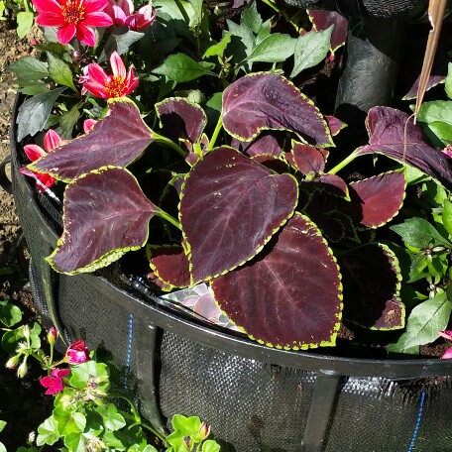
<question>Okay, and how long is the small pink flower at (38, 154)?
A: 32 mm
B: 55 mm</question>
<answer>B</answer>
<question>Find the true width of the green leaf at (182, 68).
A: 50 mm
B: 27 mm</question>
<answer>B</answer>
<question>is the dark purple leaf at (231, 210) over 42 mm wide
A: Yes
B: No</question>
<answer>A</answer>
